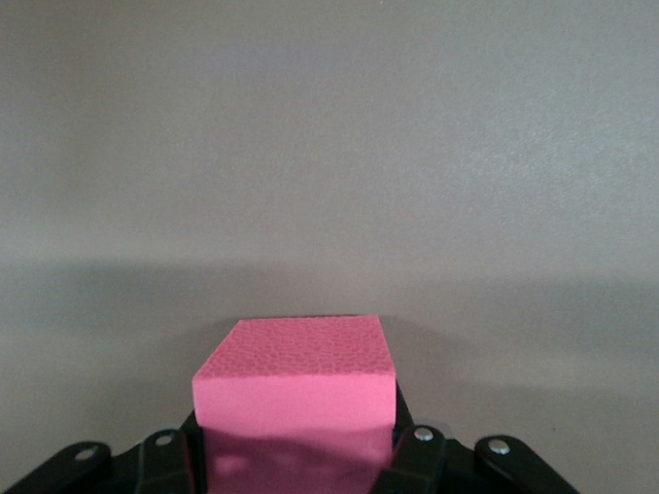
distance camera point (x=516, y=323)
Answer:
18.4 centimeters
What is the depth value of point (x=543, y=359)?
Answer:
18.5 centimeters
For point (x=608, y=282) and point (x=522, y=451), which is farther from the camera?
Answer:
point (x=608, y=282)
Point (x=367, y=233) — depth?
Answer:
18.5 centimeters
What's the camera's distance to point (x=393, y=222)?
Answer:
18.4 centimeters
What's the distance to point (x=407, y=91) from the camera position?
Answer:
17.9 centimeters
